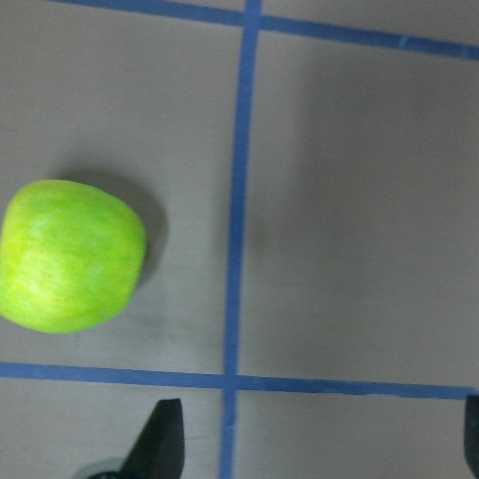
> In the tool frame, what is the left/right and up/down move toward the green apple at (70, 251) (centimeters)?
Move 11.9 cm to the left and 4.4 cm up.
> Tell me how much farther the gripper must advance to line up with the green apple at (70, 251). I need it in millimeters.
Close to 72 mm.
